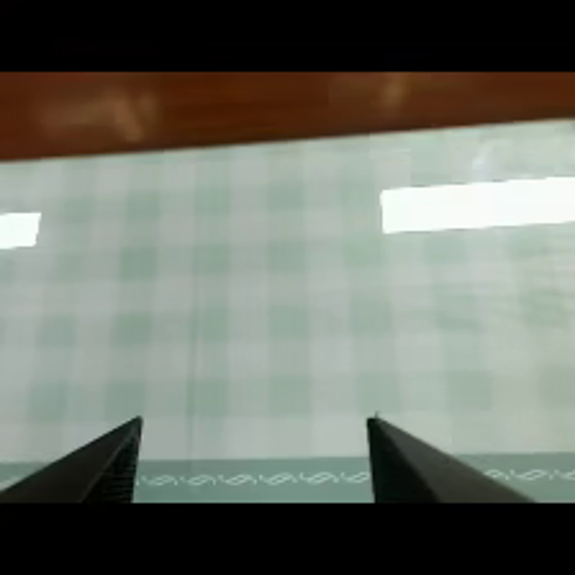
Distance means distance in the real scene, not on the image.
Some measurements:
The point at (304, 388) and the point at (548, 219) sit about 11.9 inches from each other.
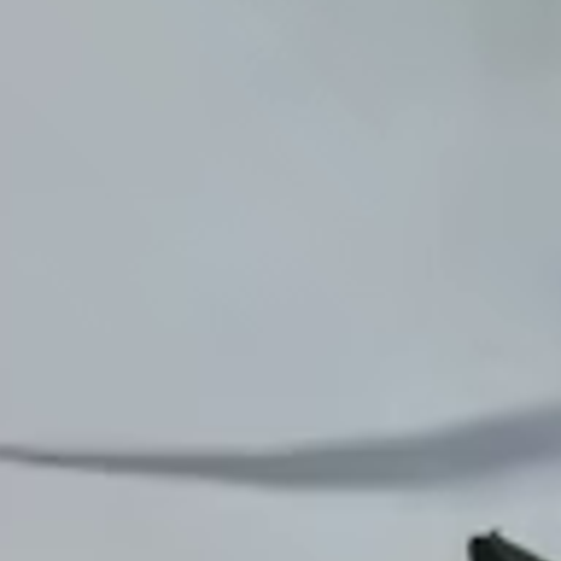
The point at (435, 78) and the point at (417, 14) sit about 0.4 inches from each other.
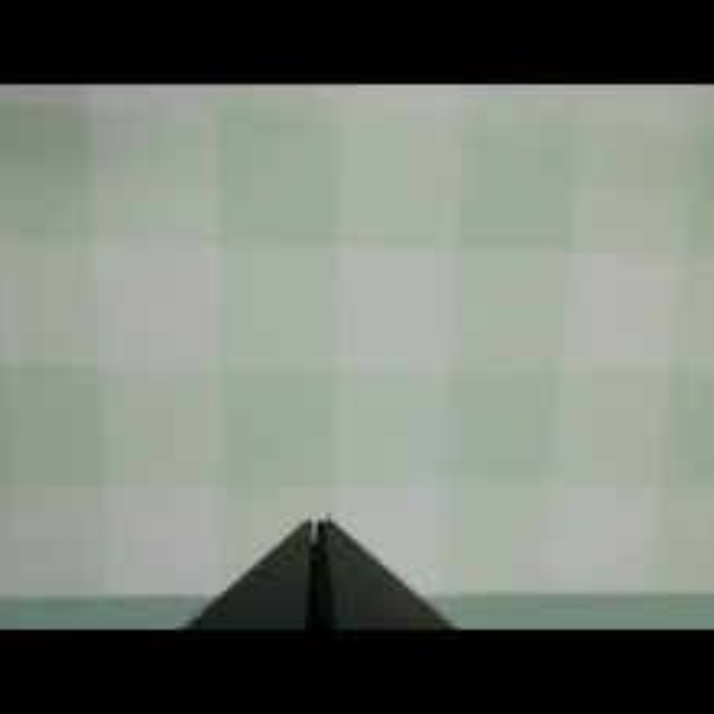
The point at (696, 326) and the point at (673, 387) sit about 0.9 inches from each other.
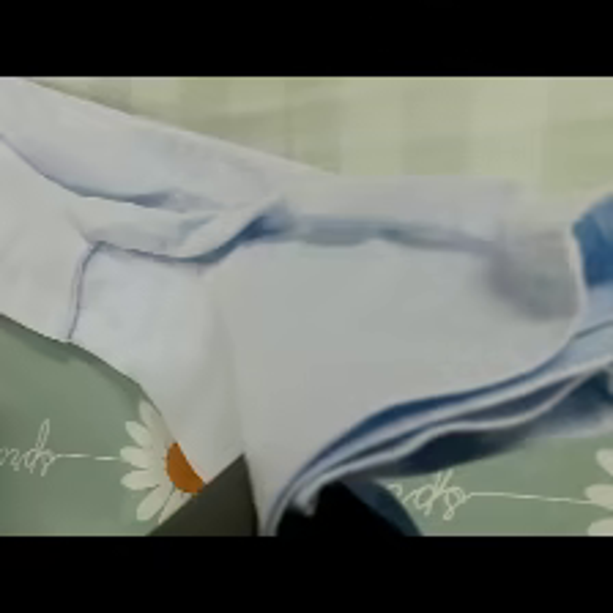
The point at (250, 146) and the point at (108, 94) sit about 5.1 inches from each other.
